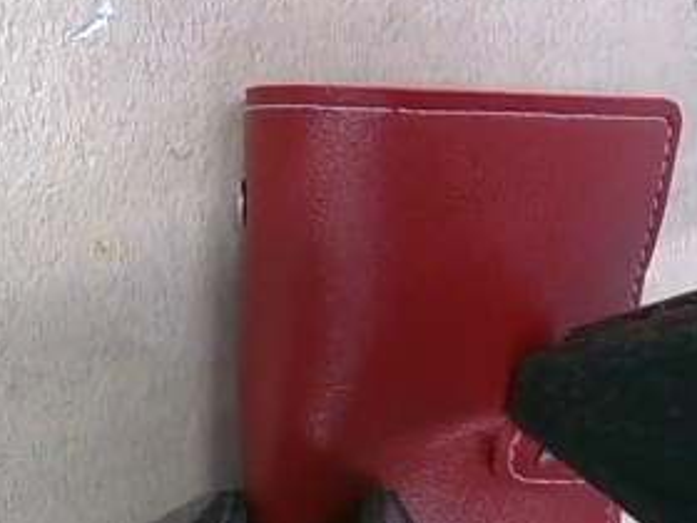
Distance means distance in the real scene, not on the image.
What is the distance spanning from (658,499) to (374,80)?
0.075 metres

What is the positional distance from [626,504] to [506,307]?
34 millimetres

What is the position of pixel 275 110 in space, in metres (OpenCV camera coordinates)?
(-0.010, -0.019, 0.128)

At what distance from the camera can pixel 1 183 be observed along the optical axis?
127 millimetres

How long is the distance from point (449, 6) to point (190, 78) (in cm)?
4.6

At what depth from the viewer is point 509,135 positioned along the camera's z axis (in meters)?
0.141

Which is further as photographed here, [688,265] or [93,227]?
[688,265]

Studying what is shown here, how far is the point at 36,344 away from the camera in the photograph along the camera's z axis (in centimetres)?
13.1

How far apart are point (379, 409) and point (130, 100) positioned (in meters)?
0.055

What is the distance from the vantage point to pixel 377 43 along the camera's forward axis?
153 millimetres

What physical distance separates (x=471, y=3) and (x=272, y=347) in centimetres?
6.7

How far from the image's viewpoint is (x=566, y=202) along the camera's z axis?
0.489 feet

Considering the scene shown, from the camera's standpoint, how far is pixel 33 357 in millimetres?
131

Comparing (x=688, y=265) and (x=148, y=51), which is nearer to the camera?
(x=148, y=51)

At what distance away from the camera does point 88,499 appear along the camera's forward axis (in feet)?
0.451

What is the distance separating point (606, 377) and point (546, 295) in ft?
0.081

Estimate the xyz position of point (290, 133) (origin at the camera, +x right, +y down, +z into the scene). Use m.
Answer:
(-0.008, -0.016, 0.128)

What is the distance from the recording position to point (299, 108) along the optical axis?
12.7 cm

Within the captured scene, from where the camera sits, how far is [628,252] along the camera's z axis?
15.8 centimetres

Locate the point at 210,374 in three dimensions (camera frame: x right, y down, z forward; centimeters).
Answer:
(-2.1, 1.7, 14.5)

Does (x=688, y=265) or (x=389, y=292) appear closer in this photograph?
(x=389, y=292)
